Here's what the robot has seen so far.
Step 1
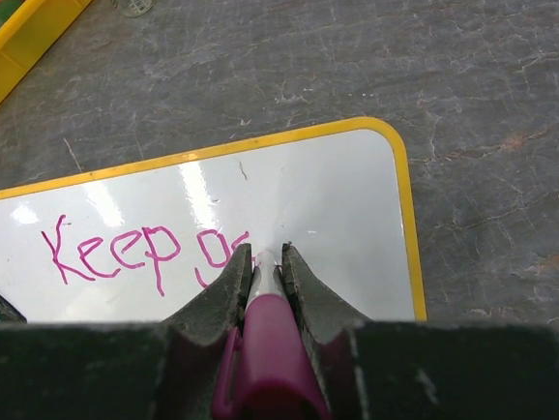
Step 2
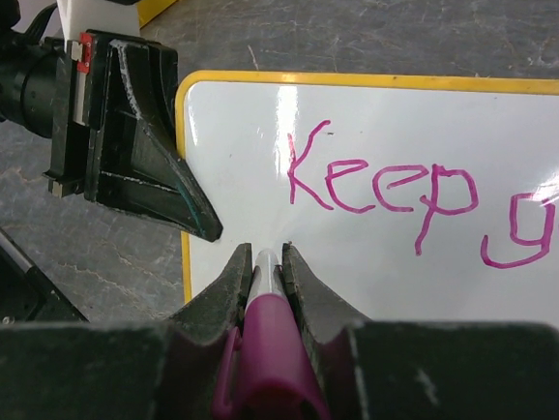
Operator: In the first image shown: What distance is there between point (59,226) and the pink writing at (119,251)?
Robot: 4.4cm
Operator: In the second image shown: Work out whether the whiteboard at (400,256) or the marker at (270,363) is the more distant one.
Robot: The whiteboard
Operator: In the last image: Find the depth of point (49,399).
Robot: 3.0cm
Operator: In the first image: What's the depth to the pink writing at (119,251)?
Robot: 23.2cm
